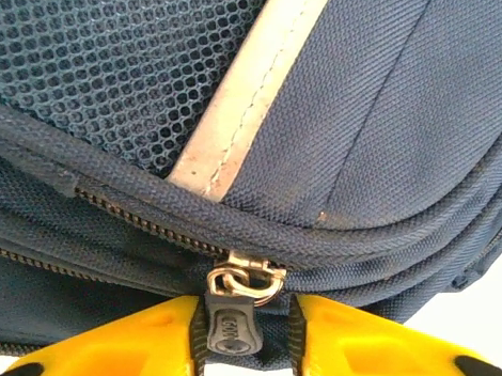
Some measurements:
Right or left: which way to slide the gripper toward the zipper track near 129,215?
left
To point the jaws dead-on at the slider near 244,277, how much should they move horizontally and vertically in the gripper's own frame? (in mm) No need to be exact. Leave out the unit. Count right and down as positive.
[-1, -13]
